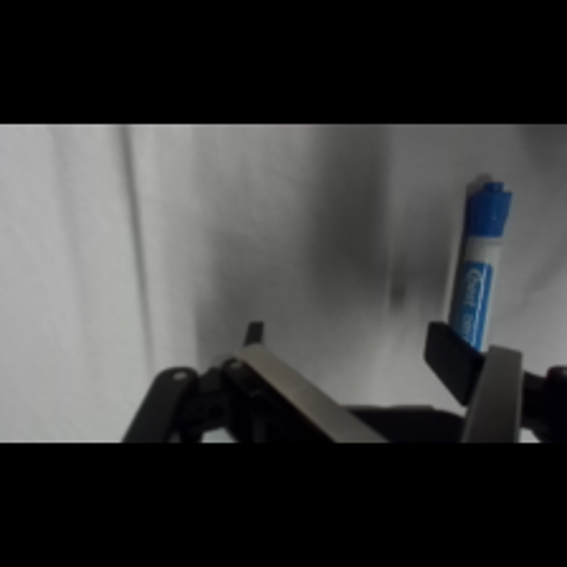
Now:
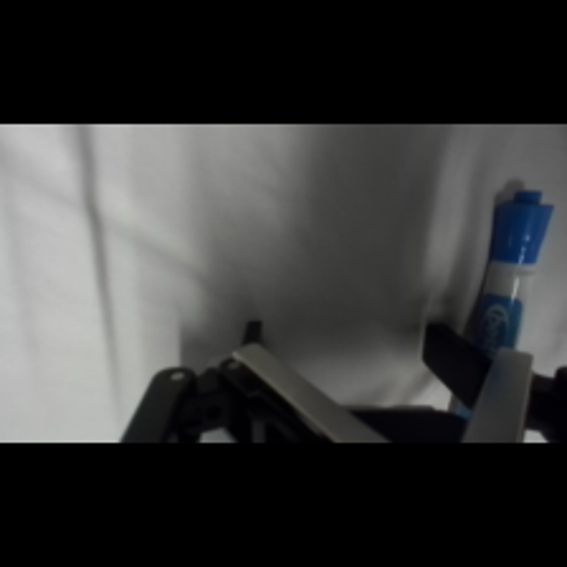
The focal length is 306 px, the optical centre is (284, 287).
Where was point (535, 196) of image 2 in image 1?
[499, 185]
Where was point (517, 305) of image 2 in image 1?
[489, 268]
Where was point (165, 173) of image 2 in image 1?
[222, 180]
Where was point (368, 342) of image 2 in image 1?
[377, 304]
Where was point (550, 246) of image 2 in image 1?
[513, 223]
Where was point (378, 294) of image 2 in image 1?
[384, 266]
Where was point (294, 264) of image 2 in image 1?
[320, 245]
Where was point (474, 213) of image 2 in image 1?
[454, 201]
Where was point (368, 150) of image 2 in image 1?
[372, 157]
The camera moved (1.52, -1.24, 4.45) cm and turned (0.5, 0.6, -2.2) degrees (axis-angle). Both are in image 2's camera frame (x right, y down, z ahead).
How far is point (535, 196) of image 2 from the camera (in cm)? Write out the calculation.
Match in image 1: (499, 185)
Lens distortion: small
Without the rotation = (499, 185) rotated by (-0.5, -0.6, 2.2) degrees = (497, 197)
Parallax in x = 497 - 535 = -38 px
Pixels from centre = 497 - 284 = 213 px
Depth = (focal length × move right - pixels from centre × move ahead) / parallax = (306 × 1.52 - 213 × 4.45) / (-38) = (465.12 - 947.85) / (-38) = -482.73 / (-38) = 12.7 cm
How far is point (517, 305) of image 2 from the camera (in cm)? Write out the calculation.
Match in image 1: (489, 268)
Lens distortion: small
Without the rotation = (489, 268) rotated by (-0.5, -0.6, 2.2) degrees = (485, 279)
Parallax in x = 485 - 517 = -32 px
Pixels from centre = 485 - 284 = 201 px
Depth = (focal length × move right - pixels from centre × move ahead) / parallax = (306 × 1.52 - 201 × 4.45) / (-32) = (465.12 - 894.45) / (-32) = -429.33 / (-32) = 13.4 cm
